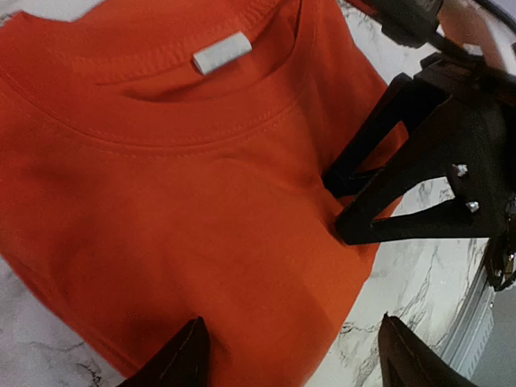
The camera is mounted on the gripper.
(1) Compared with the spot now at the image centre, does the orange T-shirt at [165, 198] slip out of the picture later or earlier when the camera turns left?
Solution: later
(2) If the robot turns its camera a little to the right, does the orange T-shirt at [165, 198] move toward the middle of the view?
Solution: no
